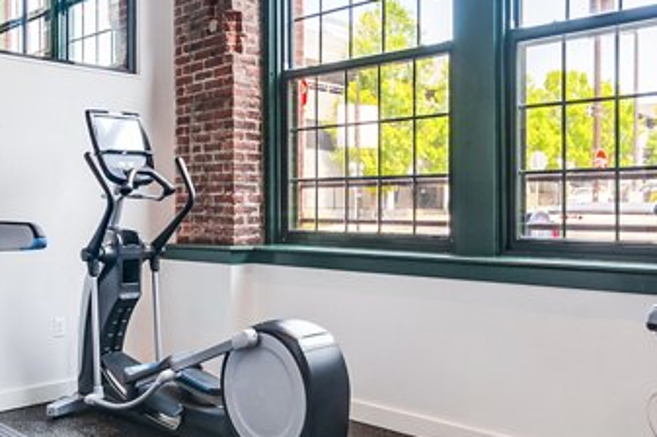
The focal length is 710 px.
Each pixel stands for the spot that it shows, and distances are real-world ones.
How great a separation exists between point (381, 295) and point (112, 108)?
7.64 feet

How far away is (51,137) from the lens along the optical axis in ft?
15.0

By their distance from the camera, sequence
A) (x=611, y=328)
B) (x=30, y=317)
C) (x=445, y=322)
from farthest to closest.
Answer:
(x=30, y=317) → (x=445, y=322) → (x=611, y=328)

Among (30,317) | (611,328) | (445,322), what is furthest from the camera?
(30,317)

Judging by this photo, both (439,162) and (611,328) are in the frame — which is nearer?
(611,328)

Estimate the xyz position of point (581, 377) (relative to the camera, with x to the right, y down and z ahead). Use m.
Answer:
(1.16, 0.72, 3.34)

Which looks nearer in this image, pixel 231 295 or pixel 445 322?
pixel 445 322

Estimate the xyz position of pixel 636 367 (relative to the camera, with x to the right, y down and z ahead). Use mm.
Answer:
(1336, 645, 3180)

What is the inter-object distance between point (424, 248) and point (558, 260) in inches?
33.9

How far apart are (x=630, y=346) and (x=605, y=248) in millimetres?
496

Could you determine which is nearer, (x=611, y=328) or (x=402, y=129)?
(x=611, y=328)

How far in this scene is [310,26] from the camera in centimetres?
485

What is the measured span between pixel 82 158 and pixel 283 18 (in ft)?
5.50

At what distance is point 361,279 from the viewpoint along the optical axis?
422 centimetres

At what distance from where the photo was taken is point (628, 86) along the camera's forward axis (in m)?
3.39

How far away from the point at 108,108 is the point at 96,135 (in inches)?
36.1

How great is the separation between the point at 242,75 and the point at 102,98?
38.8 inches

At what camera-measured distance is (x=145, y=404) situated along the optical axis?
3.95 meters

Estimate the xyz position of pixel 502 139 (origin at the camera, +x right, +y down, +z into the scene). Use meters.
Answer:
(0.91, -0.42, 3.77)

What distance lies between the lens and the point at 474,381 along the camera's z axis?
3.72 m

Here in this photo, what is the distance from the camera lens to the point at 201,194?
5.04m

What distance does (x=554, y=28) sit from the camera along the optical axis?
3.61 m

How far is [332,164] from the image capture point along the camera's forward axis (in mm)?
4696
